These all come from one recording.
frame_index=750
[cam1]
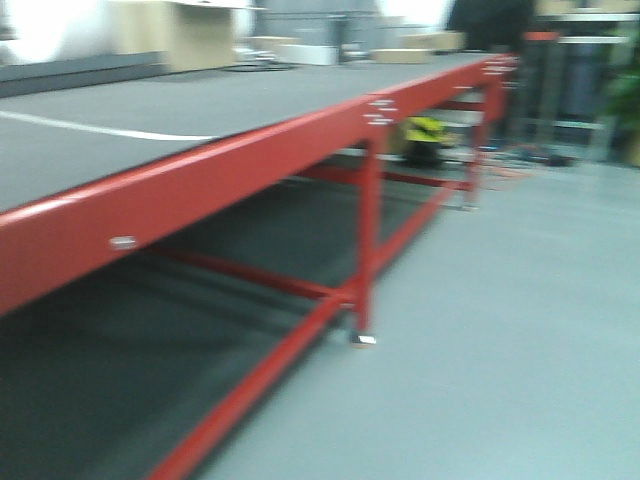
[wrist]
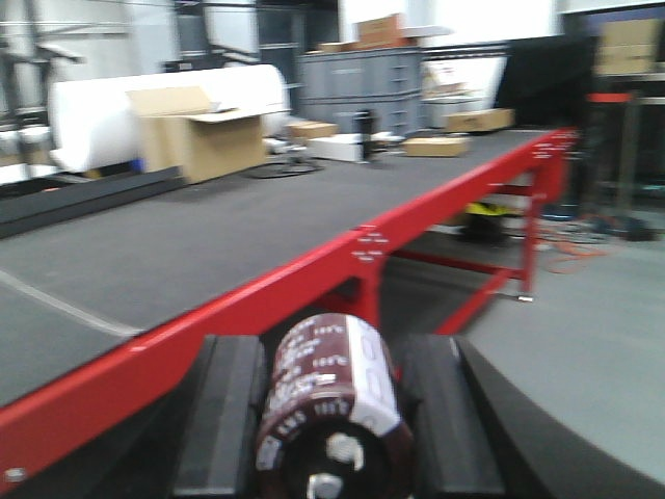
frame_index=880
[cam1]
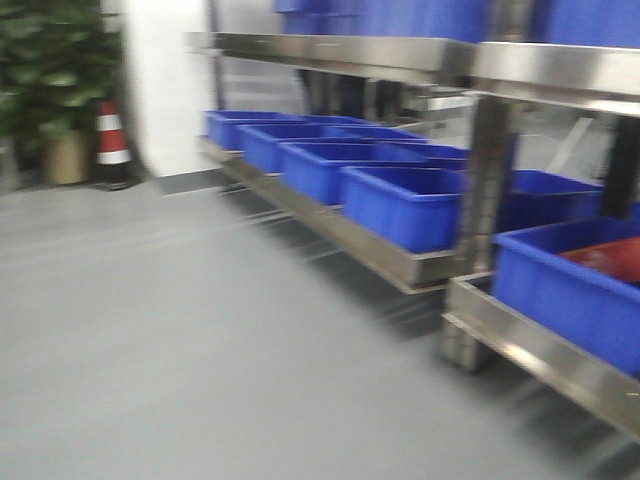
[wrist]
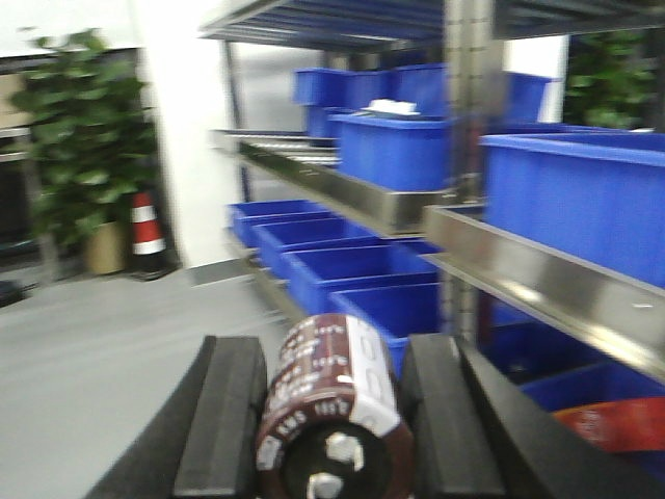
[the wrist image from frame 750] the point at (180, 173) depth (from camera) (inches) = 62
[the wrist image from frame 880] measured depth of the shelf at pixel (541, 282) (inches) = 31
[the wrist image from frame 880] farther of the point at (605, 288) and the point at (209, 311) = point at (209, 311)
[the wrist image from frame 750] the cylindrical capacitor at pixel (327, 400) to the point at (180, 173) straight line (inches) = 61
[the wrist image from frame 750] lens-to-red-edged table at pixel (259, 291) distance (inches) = 36
